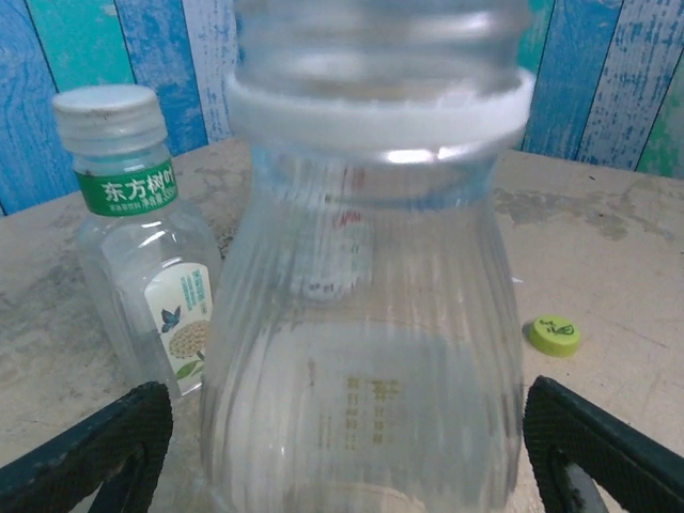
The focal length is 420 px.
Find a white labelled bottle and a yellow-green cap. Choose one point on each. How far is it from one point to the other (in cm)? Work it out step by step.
White labelled bottle: at (148, 250), depth: about 18.5 cm
Yellow-green cap: at (554, 336), depth: about 26.8 cm
Difference across the image: about 23.0 cm
Depth difference = 26.8 - 18.5 = 8.3 cm
Total distance = sqrt(difference across the image^2 + depth difference^2) = sqrt(23.0^2 + 8.3^2) = 24.5 cm
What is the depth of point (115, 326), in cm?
20.4
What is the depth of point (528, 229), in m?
0.414
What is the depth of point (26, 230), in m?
0.400
